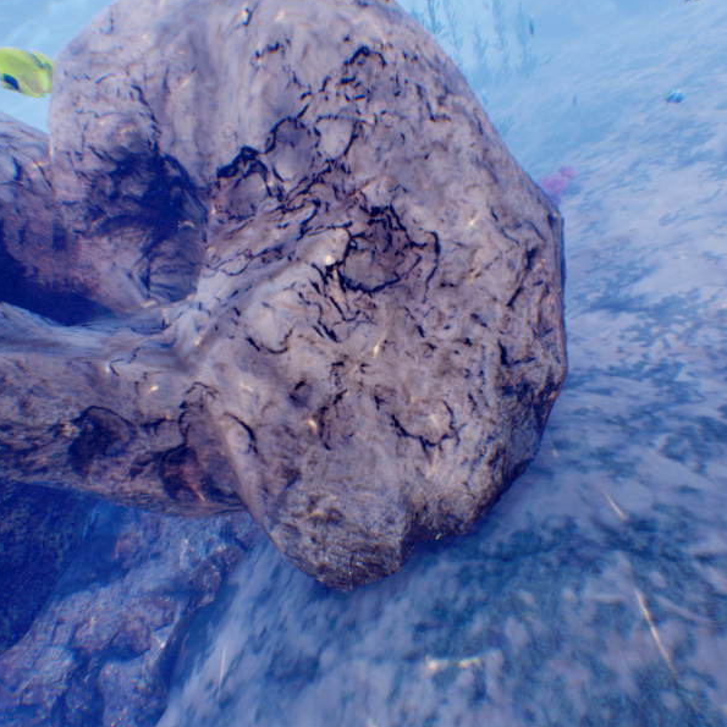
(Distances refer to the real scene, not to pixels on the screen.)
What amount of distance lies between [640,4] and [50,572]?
30.0 metres

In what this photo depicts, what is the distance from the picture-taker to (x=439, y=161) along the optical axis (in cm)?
355

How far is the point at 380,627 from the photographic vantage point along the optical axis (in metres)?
3.37

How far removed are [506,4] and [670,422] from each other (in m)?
29.9

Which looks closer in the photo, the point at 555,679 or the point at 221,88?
the point at 555,679

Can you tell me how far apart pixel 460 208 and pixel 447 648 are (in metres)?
3.67

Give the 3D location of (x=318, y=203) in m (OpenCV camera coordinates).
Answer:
(-0.43, -1.52, 3.72)

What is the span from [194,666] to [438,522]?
4035mm

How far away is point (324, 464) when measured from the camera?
11.7ft

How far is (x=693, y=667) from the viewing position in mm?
2574

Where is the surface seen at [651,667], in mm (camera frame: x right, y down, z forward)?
(1953, 2061, 2620)

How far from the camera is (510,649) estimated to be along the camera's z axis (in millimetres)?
2916

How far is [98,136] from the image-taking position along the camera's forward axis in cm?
408

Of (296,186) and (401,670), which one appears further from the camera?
(296,186)

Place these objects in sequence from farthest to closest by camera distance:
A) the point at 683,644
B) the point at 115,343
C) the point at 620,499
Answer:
the point at 115,343 → the point at 620,499 → the point at 683,644

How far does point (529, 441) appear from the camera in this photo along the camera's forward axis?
383 cm

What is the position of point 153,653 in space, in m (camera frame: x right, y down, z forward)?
(-2.86, 3.95, 5.31)

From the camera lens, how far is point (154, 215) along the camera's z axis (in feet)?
16.1

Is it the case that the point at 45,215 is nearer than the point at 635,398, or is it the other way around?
the point at 45,215

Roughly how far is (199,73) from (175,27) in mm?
620

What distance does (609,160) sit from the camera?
10771 mm

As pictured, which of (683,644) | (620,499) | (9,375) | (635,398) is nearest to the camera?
(683,644)

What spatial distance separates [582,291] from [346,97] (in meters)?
6.02
